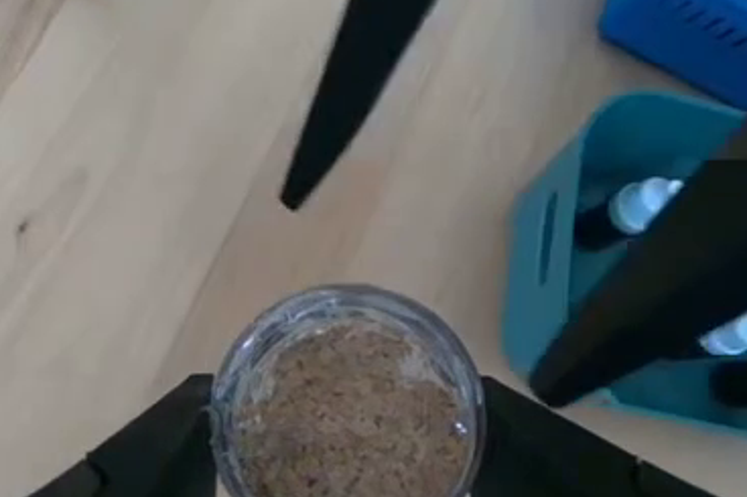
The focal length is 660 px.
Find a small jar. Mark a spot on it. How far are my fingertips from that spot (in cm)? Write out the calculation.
Where the fingertips would meet: at (346, 407), depth: about 10.9 cm
Small jar: at (348, 398), depth: about 8.6 cm
Ahead = object depth - fingertip depth = 8.6 - 10.9 = -2.3 cm
Right of the fingertips: about -0.2 cm
Down from the fingertips: about -0.5 cm
Straight-line distance = sqrt(ahead^2 + right^2 + down^2) = sqrt((-2.3)^2 + (-0.2)^2 + (-0.5)^2) = 2.4 cm
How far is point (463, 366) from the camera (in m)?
0.091
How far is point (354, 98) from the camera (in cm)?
9.8
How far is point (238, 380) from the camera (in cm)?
9.0
